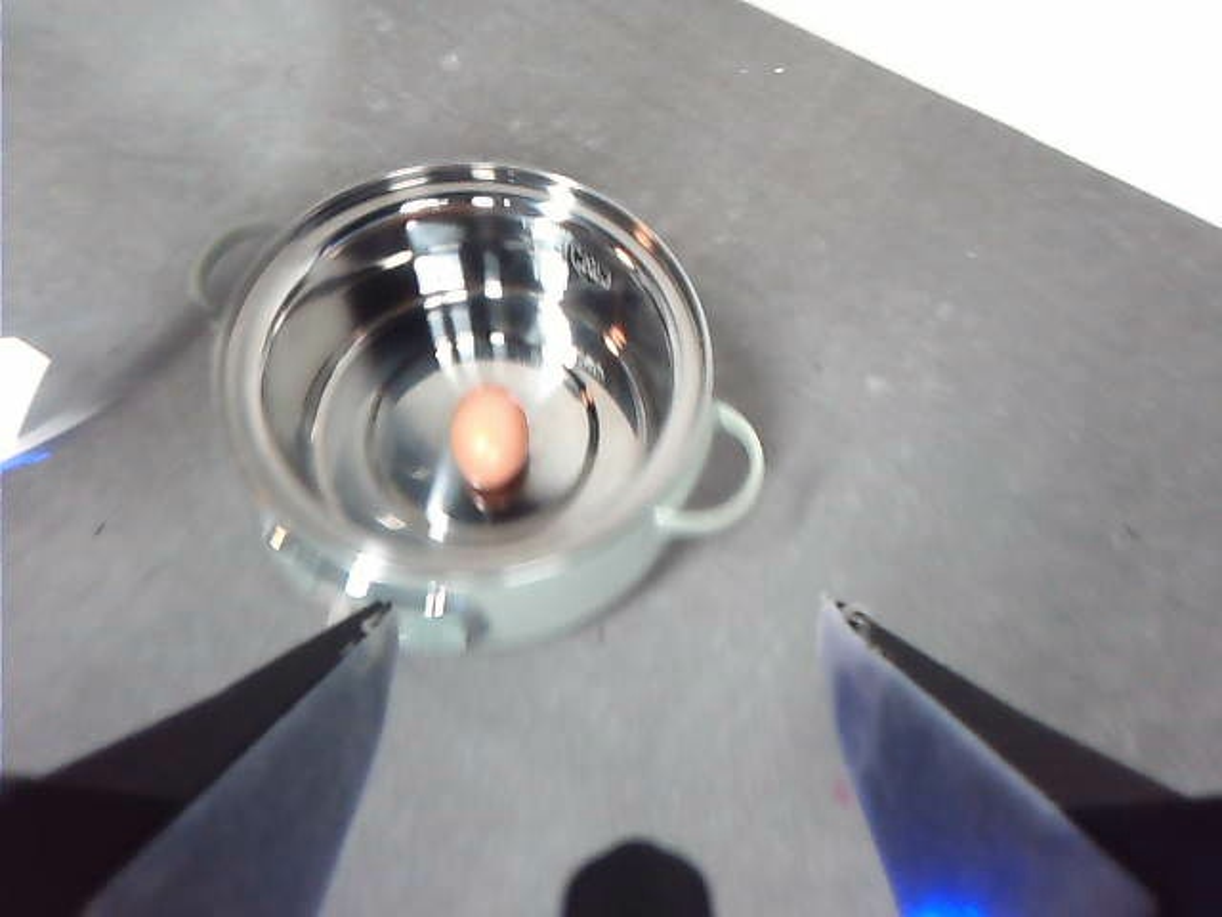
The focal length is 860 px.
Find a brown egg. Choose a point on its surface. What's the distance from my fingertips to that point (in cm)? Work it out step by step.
Where the fingertips would meet: at (625, 622), depth ≈ 13.4 cm
Brown egg: at (489, 438), depth ≈ 45.2 cm
Forward = object depth − fingertip depth = 45.2 − 13.4 = 31.8 cm
Right of the fingertips ≈ -7.2 cm
Down from the fingertips ≈ -3.5 cm
Total distance = √(forward² + right² + down²) = √(31.8² + (-7.2)² + (-3.5)²) = 32.8 cm
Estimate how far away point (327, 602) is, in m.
0.485
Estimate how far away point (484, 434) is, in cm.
45.2
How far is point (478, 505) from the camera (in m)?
0.486
